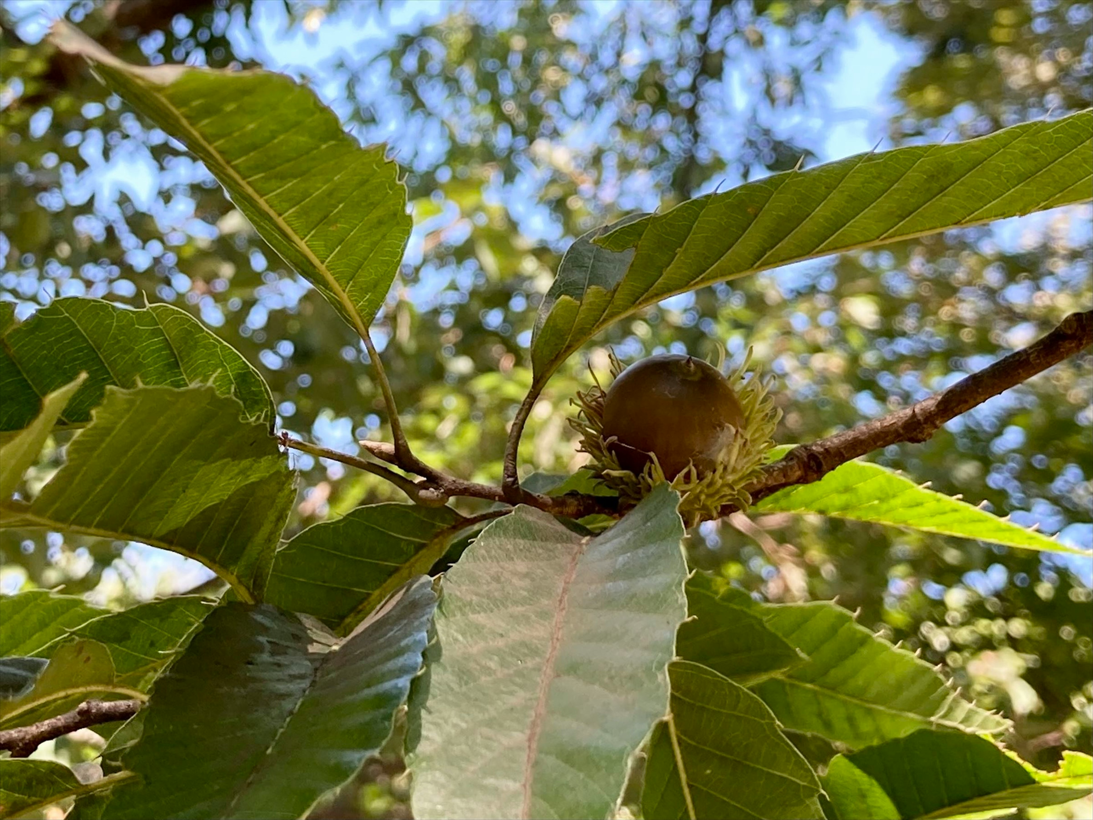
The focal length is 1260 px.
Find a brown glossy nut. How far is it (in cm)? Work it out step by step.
Location: (670, 414)
Endpoints: (603, 419), (742, 409)
Span in pixels = sqrt((742 - 603)**2 + (419 - 409)**2) = 139 px
True span ~ 2.1 cm
Depth = focal length * true span / span in pixels = 1260 * 2.1 / 139 = 19.0 cm
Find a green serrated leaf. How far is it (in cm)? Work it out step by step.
Location: (811, 220)
Endpoints: (544, 299), (1091, 141)
Span in pixels = sqrt((1091 - 544)**2 + (299 - 141)**2) = 569 px
True span ~ 7.9 cm
Depth = focal length * true span / span in pixels = 1260 * 7.9 / 569 = 17.5 cm
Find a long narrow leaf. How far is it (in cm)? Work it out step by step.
Location: (278, 170)
Endpoints: (61, 22), (396, 265)
Span in pixels = sqrt((396 - 61)**2 + (265 - 22)**2) = 414 px
True span ~ 5.1 cm
Depth = focal length * true span / span in pixels = 1260 * 5.1 / 414 = 15.5 cm
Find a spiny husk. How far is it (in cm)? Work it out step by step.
Location: (688, 480)
Endpoints: (585, 451), (773, 445)
Span in pixels = sqrt((773 - 585)**2 + (451 - 445)**2) = 188 px
True span ~ 2.9 cm
Depth = focal length * true span / span in pixels = 1260 * 2.9 / 188 = 19.4 cm
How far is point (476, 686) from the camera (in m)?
0.14
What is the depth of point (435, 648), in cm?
14.5
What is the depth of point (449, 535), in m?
0.19
